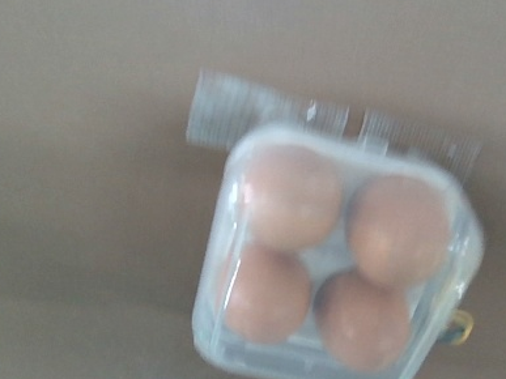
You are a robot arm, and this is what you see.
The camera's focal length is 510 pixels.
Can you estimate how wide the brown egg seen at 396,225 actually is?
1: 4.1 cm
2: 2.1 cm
1: 4.1 cm
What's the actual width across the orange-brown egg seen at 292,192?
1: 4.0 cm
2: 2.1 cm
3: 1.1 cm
1: 4.0 cm
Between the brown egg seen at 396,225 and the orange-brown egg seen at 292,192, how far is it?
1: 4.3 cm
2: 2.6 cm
1: 4.3 cm
